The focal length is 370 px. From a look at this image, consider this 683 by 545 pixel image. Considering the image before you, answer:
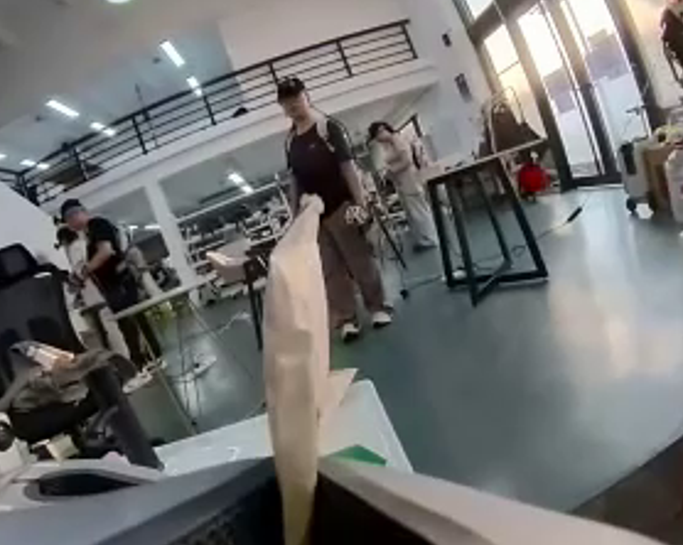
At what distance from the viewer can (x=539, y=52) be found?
155.83 inches

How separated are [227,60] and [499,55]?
4.691 metres

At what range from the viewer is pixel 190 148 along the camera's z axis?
5719mm

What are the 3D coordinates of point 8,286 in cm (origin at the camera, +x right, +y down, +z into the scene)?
(-150.3, 5.5, 131.4)

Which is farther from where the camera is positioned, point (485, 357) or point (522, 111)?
point (522, 111)

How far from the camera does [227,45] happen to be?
5780 mm

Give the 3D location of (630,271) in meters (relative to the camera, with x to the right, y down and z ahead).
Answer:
(1.491, -0.012, 1.675)

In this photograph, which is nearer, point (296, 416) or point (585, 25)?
point (296, 416)

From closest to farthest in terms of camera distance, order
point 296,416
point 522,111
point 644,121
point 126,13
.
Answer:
point 296,416 < point 644,121 < point 522,111 < point 126,13

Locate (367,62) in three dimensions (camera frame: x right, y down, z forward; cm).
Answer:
(48.9, -366.6, 601.4)

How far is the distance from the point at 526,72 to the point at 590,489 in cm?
495.7

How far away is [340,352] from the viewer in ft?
6.655

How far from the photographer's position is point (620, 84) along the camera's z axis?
121.90 inches

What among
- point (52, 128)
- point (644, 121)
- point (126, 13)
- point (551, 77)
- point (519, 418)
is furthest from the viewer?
point (52, 128)

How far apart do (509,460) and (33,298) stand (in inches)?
77.12

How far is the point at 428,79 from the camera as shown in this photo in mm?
6023

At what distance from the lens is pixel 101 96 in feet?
19.942

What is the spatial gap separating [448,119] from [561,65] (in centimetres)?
262.2

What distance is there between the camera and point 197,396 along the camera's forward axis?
6.741 feet

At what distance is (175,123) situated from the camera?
6022 millimetres

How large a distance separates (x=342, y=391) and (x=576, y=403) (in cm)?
88.9

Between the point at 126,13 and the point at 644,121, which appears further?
the point at 126,13

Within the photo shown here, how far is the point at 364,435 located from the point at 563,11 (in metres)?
4.869
